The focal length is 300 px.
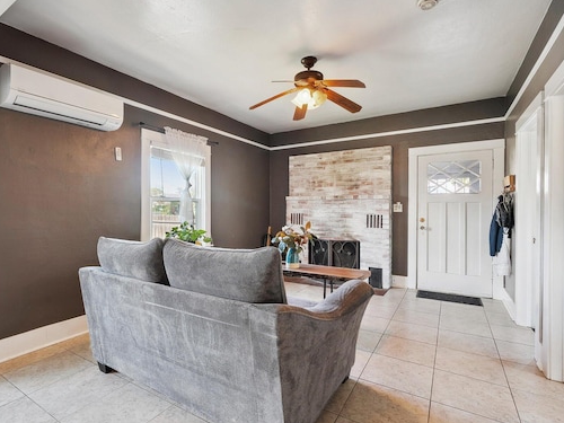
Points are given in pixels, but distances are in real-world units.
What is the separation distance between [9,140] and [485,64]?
4410 millimetres

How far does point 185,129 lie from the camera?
3.96m

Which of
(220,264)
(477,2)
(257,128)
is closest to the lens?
(220,264)

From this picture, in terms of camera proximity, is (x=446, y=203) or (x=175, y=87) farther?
(x=446, y=203)

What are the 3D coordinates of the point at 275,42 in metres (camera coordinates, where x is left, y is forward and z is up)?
(0.06, 2.61, 1.47)

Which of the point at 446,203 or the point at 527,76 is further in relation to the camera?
the point at 446,203

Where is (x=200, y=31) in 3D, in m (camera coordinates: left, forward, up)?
(0.68, 2.42, 1.48)

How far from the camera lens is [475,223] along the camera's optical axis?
167 inches

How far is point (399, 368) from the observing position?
2305 mm

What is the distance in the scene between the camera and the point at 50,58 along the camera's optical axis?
8.28 feet

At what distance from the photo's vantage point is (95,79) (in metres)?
2.89

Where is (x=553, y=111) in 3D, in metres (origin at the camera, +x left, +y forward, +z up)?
(-1.85, 2.17, 0.69)

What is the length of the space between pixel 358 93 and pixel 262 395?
3.52 metres

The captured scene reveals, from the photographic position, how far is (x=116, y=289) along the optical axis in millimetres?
1851

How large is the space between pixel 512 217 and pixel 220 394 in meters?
3.52

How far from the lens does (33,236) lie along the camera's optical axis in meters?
2.42

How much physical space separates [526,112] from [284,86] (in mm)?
2360

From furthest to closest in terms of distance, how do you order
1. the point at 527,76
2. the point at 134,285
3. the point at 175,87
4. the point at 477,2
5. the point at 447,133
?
the point at 447,133, the point at 175,87, the point at 527,76, the point at 477,2, the point at 134,285

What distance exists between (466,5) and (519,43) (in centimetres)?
91

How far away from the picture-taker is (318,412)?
1.64 meters

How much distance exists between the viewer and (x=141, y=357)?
6.02 ft

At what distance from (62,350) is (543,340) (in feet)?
12.2

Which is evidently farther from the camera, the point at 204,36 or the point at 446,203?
the point at 446,203
